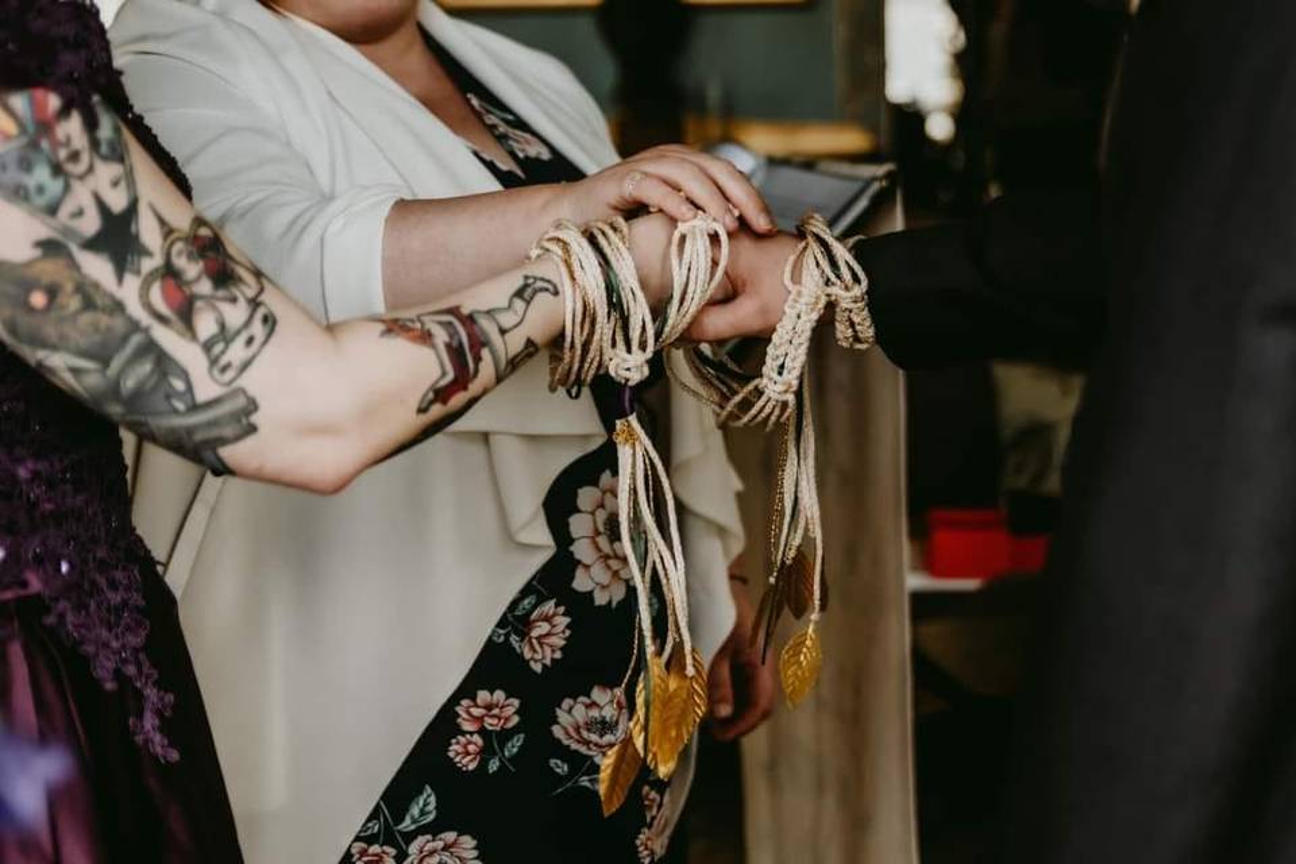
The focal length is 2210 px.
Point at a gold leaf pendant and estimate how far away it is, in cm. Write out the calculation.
Position in the image: (674, 712)
Edge pixels: (659, 776), (694, 651)
Apparent span = sqrt((694 - 659)**2 + (776 - 651)**2) = 130 px
Physical span ~ 10.7 cm
Depth = focal length * physical span / apparent span = 2210 * 10.7 / 130 = 181.9 cm
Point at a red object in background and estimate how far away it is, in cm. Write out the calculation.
Position in the image: (979, 546)
Edge pixels: (928, 539), (1046, 554)
Apparent span = sqrt((1046 - 928)**2 + (554 - 539)**2) = 119 px
Physical span ~ 17.6 cm
Depth = focal length * physical span / apparent span = 2210 * 17.6 / 119 = 326.9 cm
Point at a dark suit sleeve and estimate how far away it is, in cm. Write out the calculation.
Position in the image: (991, 284)
Edge pixels: (870, 305), (1102, 267)
Apparent span = sqrt((1102 - 870)**2 + (305 - 267)**2) = 235 px
Physical span ~ 19.8 cm
Depth = focal length * physical span / apparent span = 2210 * 19.8 / 235 = 186.2 cm
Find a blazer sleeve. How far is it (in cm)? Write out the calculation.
Position in the image: (265, 186)
Edge pixels: (130, 51), (384, 308)
Apparent span = sqrt((384 - 130)**2 + (308 - 51)**2) = 361 px
Physical span ~ 29.3 cm
Depth = focal length * physical span / apparent span = 2210 * 29.3 / 361 = 179.4 cm
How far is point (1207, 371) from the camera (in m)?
1.472
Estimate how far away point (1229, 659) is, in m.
1.477
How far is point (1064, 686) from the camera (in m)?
1.528
